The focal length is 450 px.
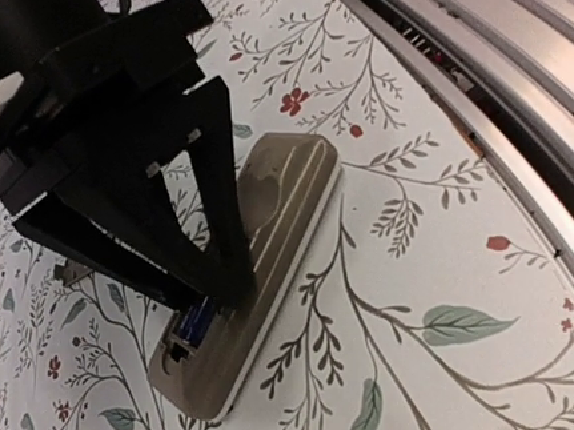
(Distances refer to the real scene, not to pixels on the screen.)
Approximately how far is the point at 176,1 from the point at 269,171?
0.09 meters

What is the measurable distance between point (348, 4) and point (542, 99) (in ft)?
0.48

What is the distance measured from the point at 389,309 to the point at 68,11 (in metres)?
0.15

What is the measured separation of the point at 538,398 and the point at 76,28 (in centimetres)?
18.5

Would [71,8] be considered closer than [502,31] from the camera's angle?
Yes

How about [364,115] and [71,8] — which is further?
[364,115]

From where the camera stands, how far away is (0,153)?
126 millimetres

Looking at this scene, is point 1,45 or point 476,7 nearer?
point 1,45

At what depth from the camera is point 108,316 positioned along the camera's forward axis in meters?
0.25

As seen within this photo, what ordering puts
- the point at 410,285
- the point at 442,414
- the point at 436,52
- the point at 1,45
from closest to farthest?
the point at 1,45
the point at 442,414
the point at 410,285
the point at 436,52

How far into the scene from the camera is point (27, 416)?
0.26 meters

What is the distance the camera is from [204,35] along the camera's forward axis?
0.34 m

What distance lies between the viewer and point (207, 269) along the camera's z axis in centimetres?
15.0

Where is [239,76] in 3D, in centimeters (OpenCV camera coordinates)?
(-3.0, -8.9, 28.3)

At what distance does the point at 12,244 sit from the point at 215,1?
0.29m

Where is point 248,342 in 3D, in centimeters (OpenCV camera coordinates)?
(-1.5, 5.1, 17.5)

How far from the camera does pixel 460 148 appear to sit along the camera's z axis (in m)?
0.18

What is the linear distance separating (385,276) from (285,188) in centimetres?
5.5

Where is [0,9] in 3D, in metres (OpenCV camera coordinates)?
(-0.084, -0.065, 0.109)

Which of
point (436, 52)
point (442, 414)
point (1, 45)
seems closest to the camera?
point (1, 45)

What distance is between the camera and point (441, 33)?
20.7cm

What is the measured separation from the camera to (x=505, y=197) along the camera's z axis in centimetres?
15.7

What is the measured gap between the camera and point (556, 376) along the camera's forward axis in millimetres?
121
